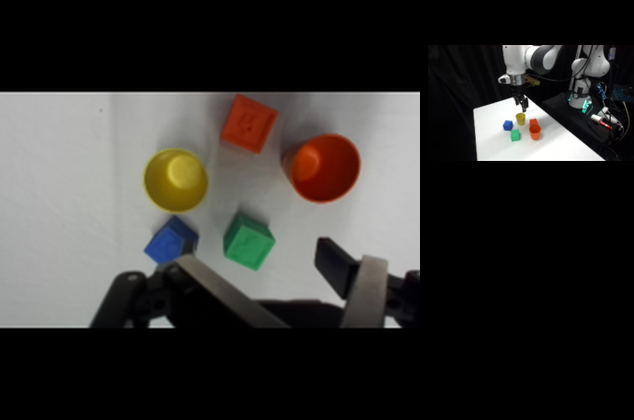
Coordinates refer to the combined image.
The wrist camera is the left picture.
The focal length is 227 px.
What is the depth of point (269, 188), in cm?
34.8
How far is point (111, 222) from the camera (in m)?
0.373
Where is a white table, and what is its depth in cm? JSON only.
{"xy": [66, 169], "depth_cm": 34.9}
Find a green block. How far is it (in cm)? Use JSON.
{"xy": [248, 240], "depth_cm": 32.1}
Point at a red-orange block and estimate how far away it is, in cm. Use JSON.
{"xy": [248, 124], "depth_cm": 27.8}
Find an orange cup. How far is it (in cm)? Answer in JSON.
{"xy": [325, 167], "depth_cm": 32.3}
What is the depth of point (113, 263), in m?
0.396
